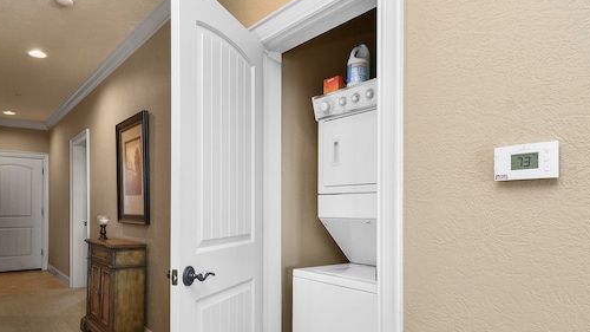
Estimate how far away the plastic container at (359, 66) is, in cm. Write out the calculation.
Opposite edges: (359, 44), (358, 83)
Actual size ≈ 19.4 cm
Size in the image = √((359 - 358)² + (83 - 44)²) = 39 px
Focal length ≈ 400 px
Depth = focal length · actual size / size in the image = 400 · 19.4 / 39 = 199.0 cm
